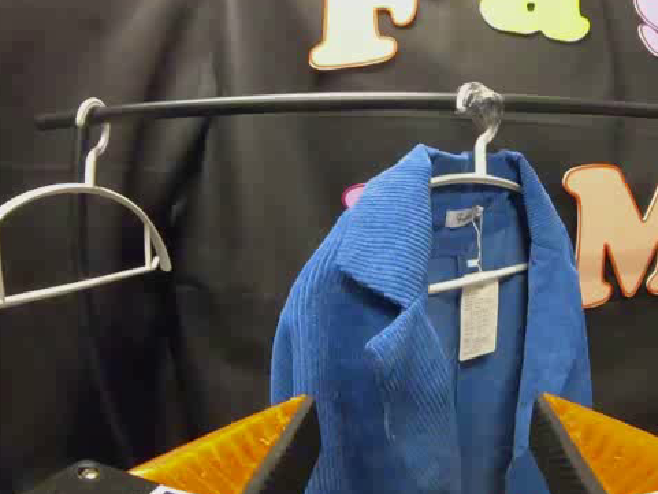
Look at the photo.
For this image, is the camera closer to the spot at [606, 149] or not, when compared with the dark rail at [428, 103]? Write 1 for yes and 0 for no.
0
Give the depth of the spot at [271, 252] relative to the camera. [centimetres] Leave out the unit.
79.7
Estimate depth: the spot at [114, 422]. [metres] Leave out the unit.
0.418
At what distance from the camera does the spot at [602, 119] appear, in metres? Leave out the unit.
0.648
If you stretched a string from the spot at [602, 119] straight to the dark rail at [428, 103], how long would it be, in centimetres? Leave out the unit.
52.5
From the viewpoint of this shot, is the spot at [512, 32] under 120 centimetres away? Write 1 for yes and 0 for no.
1
